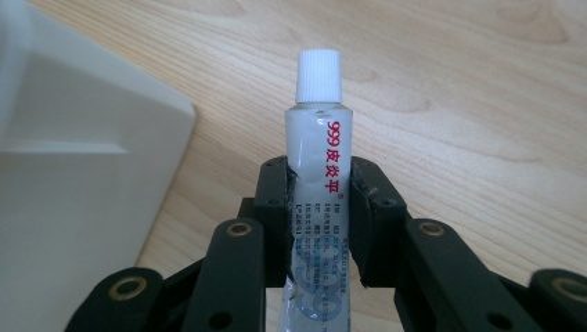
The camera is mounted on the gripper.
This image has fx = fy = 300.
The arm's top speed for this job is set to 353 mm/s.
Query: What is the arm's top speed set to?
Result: 353 mm/s
Query: Compute the depth of the spot at [240, 47] in camera coordinates. Round it. Say it as you would aloud.
Result: seventeen centimetres
Query: How far away does the ointment tube @ [319, 172] sit from the point where this was shot? Round it. Say it as you would aloud.
Result: nine centimetres
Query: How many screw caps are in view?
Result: just one
Query: What's farther from the viewpoint: the spot at [24, 180] or the spot at [287, 302]?
Result: the spot at [287, 302]
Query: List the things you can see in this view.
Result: gripper, ointment tube, white object, wooden surface
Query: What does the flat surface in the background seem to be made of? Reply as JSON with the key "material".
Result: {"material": "wood"}
Query: What depth does the camera see the spot at [380, 51] at? Round it. Say it as you would aloud.
Result: sixteen centimetres
